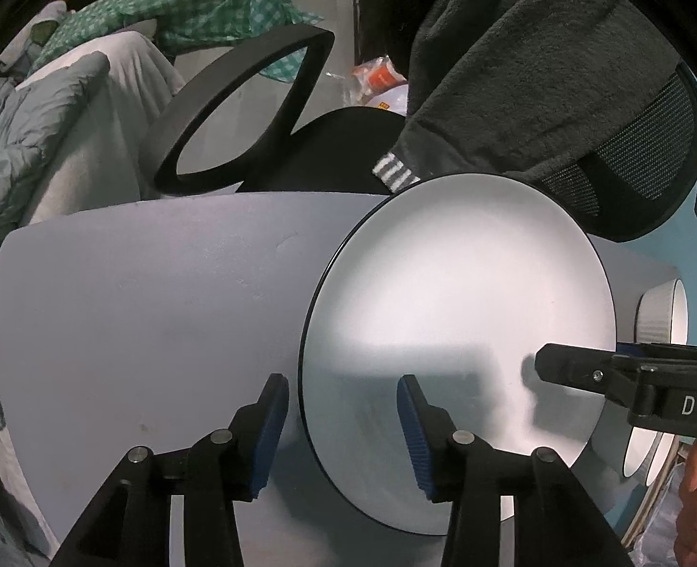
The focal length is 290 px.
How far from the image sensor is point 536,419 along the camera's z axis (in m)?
0.127

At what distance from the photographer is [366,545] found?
13.8 cm

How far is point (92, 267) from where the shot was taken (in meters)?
0.125

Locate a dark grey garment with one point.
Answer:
(533, 79)

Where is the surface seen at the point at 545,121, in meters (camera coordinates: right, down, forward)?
(0.240, -0.202, 0.254)

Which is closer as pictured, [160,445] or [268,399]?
[268,399]

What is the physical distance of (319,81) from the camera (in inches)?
33.45

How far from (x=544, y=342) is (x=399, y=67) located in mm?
391

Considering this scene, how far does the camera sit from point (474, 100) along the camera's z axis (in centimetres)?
29.0

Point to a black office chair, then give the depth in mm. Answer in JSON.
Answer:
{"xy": [257, 122], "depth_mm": 818}

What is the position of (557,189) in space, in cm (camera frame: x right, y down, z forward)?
(30.9, -14.5, 33.2)

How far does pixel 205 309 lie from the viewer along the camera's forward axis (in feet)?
0.451

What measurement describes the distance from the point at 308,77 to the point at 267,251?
1.043ft

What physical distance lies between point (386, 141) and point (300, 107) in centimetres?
13.2

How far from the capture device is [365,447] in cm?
11.0

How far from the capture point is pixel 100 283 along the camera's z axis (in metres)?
0.126

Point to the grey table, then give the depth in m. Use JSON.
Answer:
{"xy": [143, 308], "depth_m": 0.131}

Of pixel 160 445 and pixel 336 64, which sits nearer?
pixel 160 445

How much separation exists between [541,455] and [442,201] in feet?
0.325
